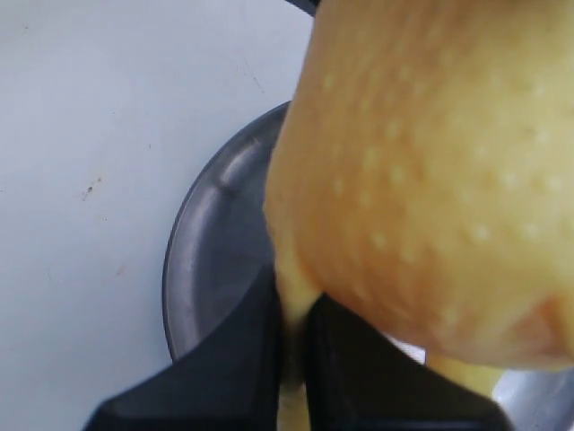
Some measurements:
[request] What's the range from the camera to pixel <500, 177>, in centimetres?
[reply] 6.7
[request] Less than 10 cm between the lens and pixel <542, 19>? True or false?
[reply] true
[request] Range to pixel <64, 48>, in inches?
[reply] 15.6
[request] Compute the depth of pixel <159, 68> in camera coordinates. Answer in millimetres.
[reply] 371
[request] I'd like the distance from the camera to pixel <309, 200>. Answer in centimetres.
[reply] 8.5
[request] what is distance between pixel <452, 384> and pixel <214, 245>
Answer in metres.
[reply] 0.245
